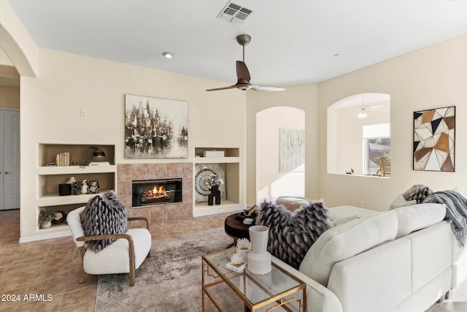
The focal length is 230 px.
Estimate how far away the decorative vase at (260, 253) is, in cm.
152.5
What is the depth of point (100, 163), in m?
4.10
